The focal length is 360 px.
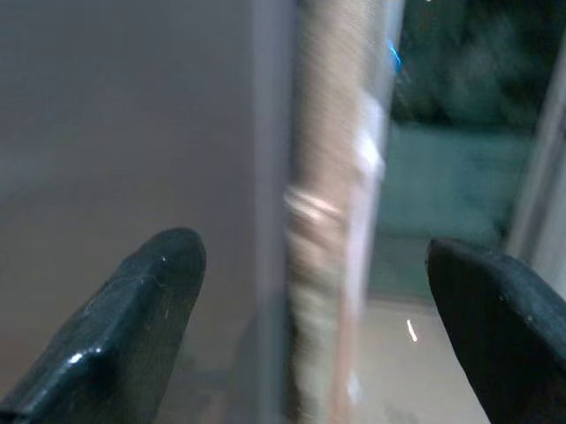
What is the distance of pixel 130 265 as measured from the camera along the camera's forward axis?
0.07 m

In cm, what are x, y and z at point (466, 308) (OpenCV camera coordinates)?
(4.1, 2.1, 8.0)

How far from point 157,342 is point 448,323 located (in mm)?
68

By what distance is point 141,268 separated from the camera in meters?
0.07

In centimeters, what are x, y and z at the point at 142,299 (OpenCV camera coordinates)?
(-2.6, 1.6, 6.4)

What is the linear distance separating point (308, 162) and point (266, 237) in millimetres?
48

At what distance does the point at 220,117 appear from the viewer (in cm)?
17.4

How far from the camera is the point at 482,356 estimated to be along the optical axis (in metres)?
0.07

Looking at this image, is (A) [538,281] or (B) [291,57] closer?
(A) [538,281]

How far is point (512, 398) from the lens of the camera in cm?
6.6

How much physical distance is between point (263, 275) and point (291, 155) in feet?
0.24

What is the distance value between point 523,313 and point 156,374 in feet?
0.23

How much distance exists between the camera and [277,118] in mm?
169

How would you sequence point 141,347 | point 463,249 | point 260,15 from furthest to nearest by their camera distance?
point 260,15
point 463,249
point 141,347

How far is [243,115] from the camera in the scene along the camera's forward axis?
0.17 m

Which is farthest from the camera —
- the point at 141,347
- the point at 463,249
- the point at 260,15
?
the point at 260,15

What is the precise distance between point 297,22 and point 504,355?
0.14 meters

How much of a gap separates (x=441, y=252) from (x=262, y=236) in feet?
0.38

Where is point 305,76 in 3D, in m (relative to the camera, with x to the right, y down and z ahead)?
(0.009, -0.061, 0.158)

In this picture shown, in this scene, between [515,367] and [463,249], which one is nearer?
[515,367]

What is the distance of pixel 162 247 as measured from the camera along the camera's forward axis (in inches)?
3.19

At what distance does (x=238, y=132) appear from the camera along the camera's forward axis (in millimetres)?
175

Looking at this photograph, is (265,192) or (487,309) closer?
(487,309)
